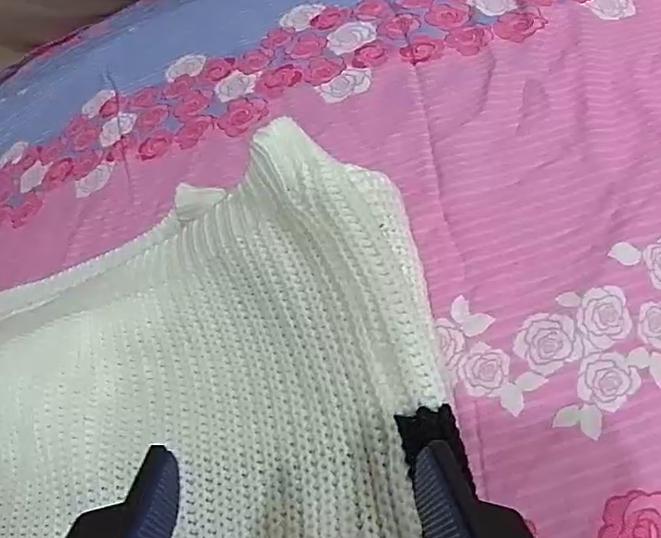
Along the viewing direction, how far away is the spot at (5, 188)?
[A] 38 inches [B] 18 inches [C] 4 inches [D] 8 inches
[B] 18 inches
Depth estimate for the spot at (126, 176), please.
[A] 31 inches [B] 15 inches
[B] 15 inches
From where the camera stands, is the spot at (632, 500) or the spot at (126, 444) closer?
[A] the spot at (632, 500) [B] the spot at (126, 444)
[A] the spot at (632, 500)
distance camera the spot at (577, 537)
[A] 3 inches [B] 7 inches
[B] 7 inches
